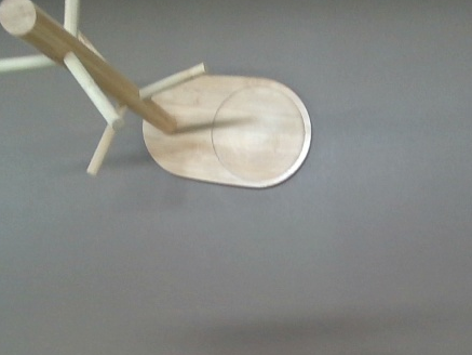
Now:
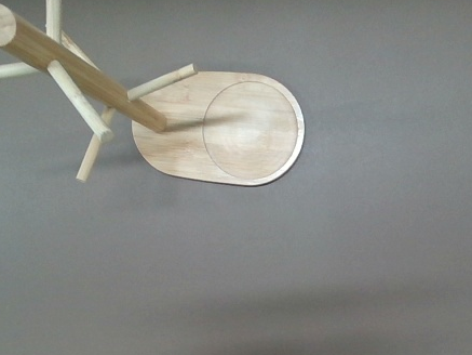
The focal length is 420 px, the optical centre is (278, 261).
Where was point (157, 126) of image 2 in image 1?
[167, 126]
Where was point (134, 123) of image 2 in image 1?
[145, 123]
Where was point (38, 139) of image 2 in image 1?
[51, 138]
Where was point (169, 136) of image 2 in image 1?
[178, 138]
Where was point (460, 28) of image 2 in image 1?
[465, 38]
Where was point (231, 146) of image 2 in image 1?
[239, 148]
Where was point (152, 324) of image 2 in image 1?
[156, 323]
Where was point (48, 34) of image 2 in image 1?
[65, 27]
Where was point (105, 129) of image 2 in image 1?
[117, 117]
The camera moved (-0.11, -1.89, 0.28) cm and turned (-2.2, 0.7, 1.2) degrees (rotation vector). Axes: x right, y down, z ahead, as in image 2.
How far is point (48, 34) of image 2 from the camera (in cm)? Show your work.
Match in image 1: (65, 27)
Lens distortion: small
Corrected for the turn = (65, 27) rotated by (2.2, -0.7, -1.2) degrees = (48, 9)
Shift in y = 9 - 34 = -25 px
Pixels from centre = 9 - 261 = -252 px
Depth = (focal length × move down - pixels from centre × move ahead) / shift = (420 × (-1.89) - (-252) × 0.28) / (-25) = (-793.8 - (-70.56)) / (-25) = -723.24 / (-25) = 28.9 cm
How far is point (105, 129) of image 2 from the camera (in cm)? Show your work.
Match in image 1: (117, 117)
Lens distortion: small
Corrected for the turn = (117, 117) rotated by (2.2, -0.7, -1.2) degrees = (106, 102)
Shift in y = 102 - 129 = -27 px
Pixels from centre = 102 - 261 = -159 px
Depth = (focal length × move down - pixels from centre × move ahead) / shift = (420 × (-1.89) - (-159) × 0.28) / (-27) = (-793.8 - (-44.52)) / (-27) = -749.28 / (-27) = 27.8 cm
